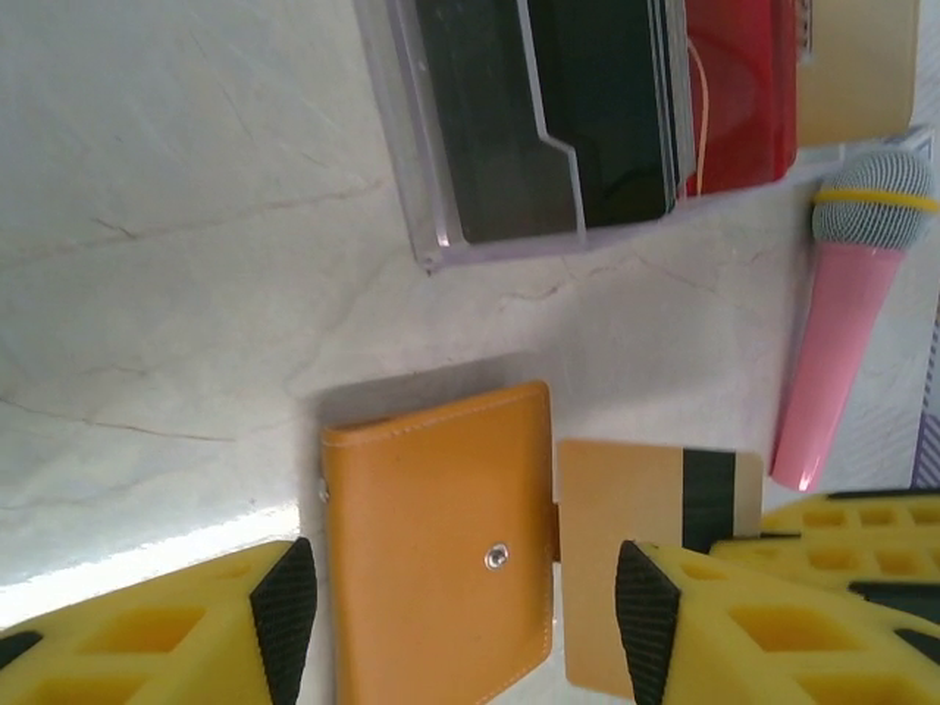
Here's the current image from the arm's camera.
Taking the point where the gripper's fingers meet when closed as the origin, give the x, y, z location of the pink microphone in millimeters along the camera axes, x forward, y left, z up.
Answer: (175, -192, 102)
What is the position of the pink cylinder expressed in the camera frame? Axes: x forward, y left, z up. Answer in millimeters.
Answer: (281, -193, 40)
